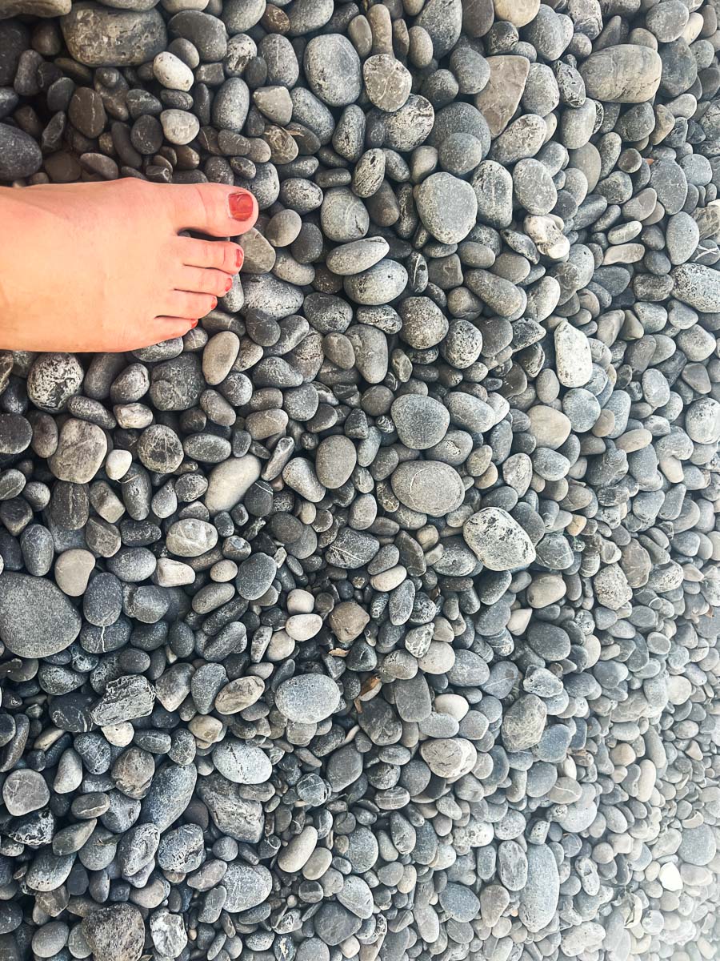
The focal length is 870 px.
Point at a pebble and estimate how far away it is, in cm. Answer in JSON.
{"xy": [498, 540], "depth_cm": 54.4}
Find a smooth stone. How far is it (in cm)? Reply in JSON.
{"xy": [622, 74], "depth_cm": 56.0}
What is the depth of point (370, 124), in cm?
51.2
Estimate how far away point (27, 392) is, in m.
0.477
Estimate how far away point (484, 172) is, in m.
0.534
